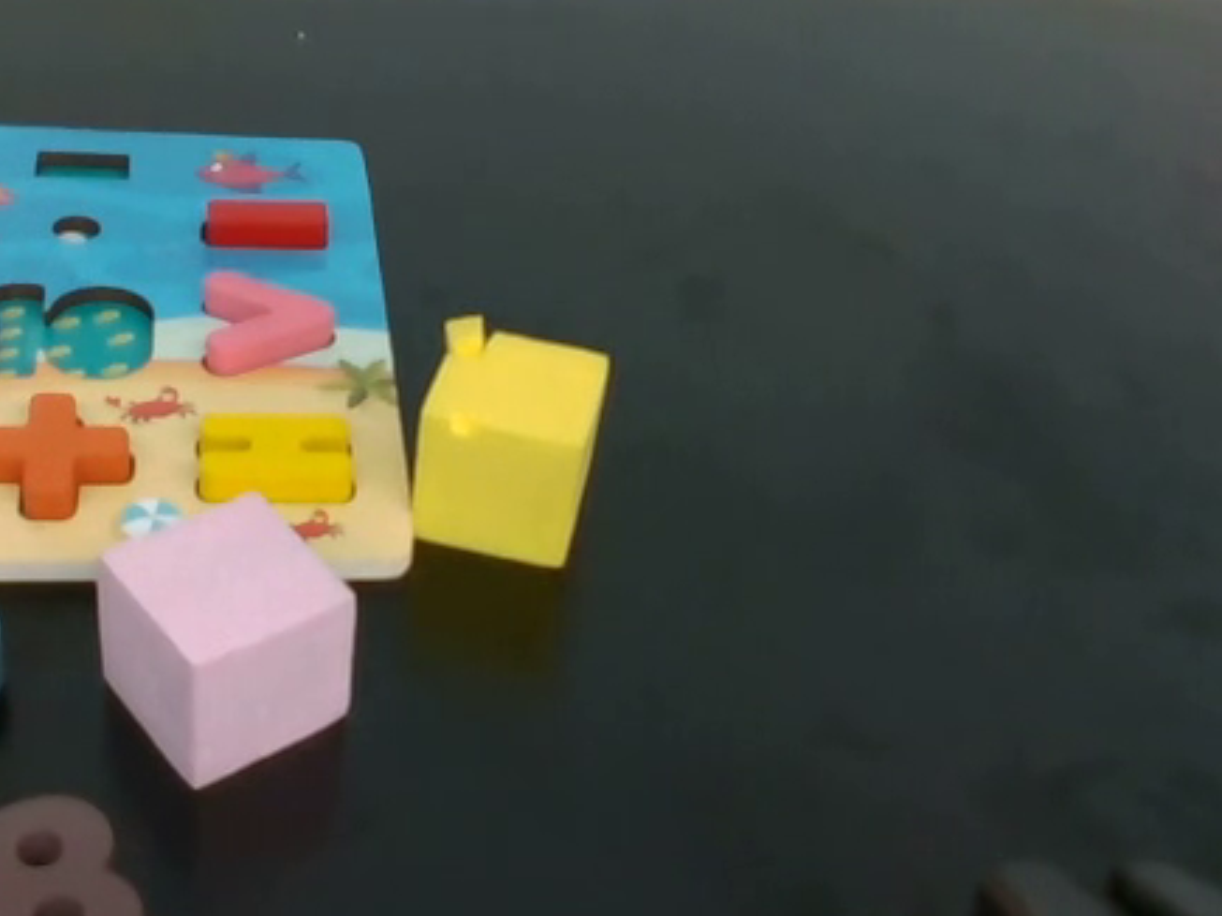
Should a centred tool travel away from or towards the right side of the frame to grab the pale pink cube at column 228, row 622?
away from
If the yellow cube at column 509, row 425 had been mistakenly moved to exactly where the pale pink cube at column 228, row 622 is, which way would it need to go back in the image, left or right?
right
